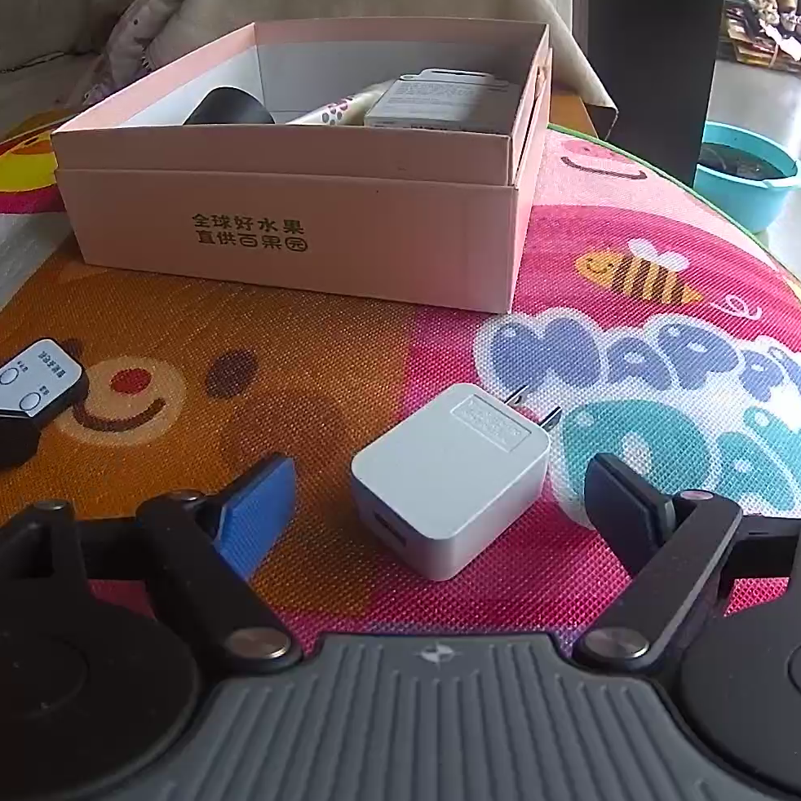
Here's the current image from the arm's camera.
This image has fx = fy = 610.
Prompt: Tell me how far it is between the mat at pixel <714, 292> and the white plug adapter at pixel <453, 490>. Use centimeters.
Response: About 16 centimeters

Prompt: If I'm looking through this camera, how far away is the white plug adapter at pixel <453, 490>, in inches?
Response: About 5 inches

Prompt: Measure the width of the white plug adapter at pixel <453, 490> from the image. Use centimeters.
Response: About 5 centimeters

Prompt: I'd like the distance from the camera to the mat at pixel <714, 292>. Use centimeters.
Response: About 23 centimeters

